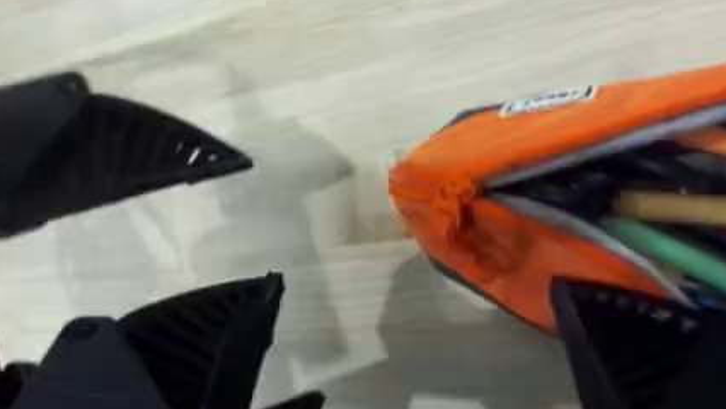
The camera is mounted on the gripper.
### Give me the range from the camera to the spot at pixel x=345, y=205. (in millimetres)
331

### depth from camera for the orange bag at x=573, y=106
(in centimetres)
20.7

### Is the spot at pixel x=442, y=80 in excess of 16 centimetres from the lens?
yes

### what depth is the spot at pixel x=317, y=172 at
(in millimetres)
341

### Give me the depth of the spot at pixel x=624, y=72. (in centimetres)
26.8

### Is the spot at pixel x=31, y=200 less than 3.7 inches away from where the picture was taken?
no

